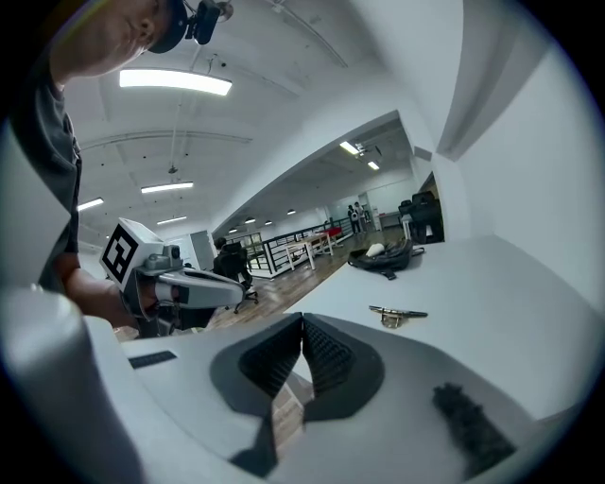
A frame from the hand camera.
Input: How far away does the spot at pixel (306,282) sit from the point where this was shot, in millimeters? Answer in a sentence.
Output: In this image, the depth of the spot at pixel (306,282) is roughly 2788 mm.
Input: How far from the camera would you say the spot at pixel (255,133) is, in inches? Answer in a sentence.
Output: Seen from the camera, the spot at pixel (255,133) lies at a depth of 106.0 in.
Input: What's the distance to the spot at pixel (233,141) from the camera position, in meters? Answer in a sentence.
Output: The camera is separated from the spot at pixel (233,141) by 2.655 m.
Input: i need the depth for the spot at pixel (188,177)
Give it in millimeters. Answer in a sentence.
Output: The distance from the camera to the spot at pixel (188,177) is 3507 mm.
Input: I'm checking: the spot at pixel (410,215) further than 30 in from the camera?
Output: Yes.
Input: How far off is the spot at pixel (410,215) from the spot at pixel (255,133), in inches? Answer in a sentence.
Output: Measured in 3D, the distance from the spot at pixel (255,133) to the spot at pixel (410,215) is 140.2 in.
